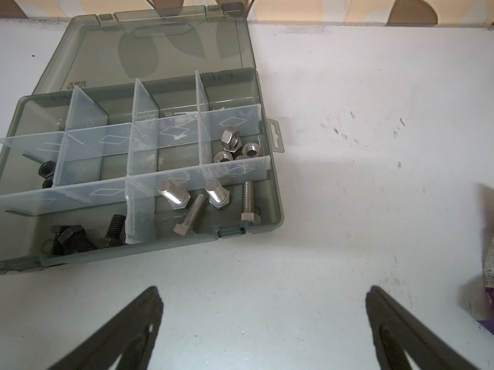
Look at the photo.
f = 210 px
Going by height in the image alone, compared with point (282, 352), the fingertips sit higher.
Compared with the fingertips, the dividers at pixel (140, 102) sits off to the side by 14.9 centimeters left.
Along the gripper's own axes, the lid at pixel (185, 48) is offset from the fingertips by 13.5 centimeters left, 12.2 centimeters up and 35.6 centimeters forward.
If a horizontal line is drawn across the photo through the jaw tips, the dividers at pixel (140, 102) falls above it.
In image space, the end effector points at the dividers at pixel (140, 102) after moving up.
